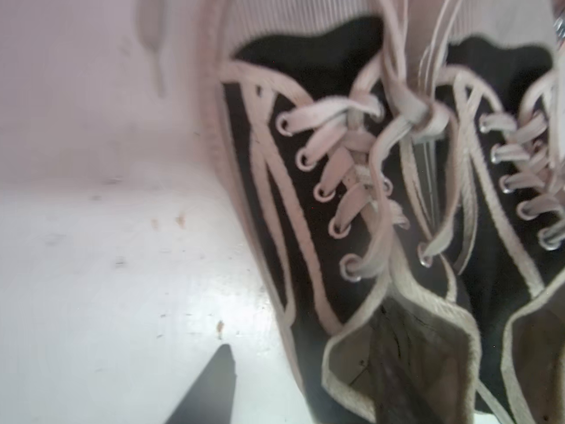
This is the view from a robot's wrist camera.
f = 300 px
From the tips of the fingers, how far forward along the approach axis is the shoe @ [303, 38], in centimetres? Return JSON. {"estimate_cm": 7.2}
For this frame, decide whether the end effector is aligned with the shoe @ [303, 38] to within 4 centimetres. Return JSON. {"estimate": false}
